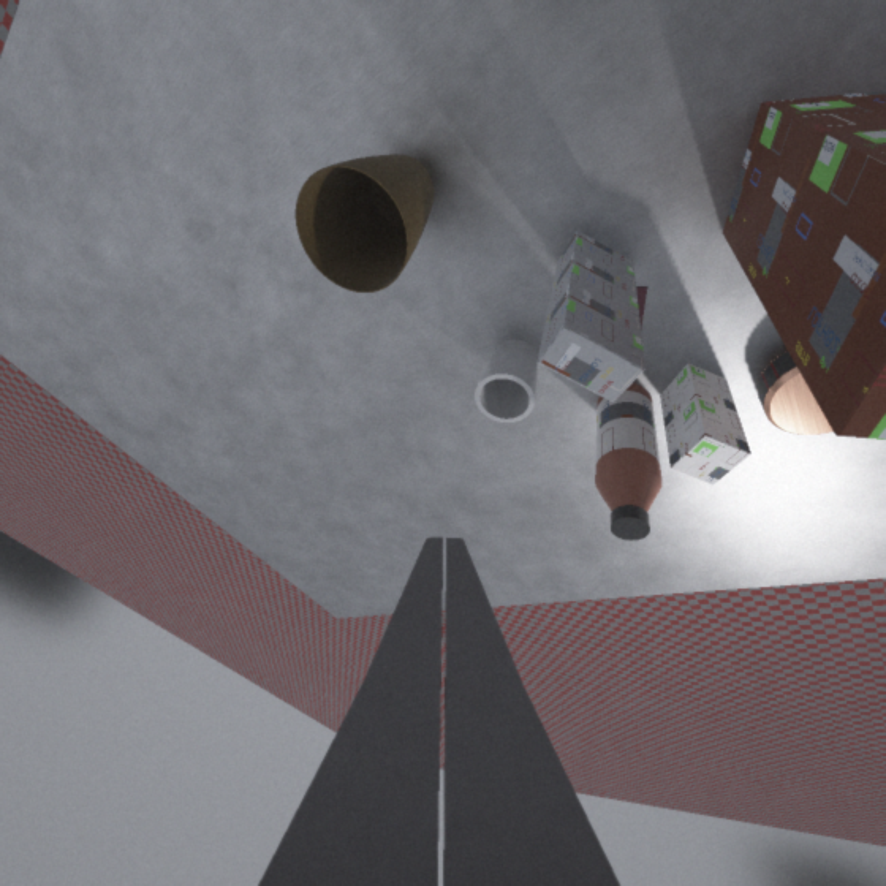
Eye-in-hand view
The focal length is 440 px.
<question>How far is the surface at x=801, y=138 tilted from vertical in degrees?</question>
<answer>0</answer>
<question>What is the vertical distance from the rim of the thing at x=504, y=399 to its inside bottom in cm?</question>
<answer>6.5</answer>
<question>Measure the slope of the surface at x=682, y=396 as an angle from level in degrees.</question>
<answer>90</answer>
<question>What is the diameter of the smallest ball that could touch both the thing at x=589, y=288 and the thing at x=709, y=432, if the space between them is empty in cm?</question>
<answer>10.7</answer>
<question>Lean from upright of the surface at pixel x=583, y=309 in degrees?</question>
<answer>0</answer>
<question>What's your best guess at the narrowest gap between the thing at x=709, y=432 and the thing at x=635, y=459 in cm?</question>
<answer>0.8</answer>
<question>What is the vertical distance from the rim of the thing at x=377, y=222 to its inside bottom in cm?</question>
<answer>10.9</answer>
